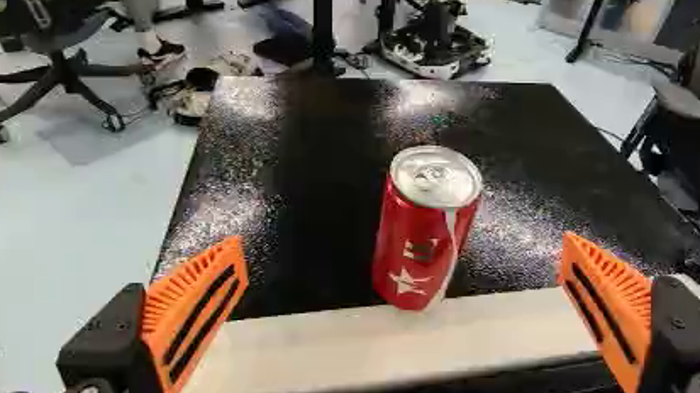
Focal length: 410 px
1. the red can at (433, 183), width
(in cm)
approximately 5.1 cm
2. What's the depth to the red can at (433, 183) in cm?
approximately 23.1 cm
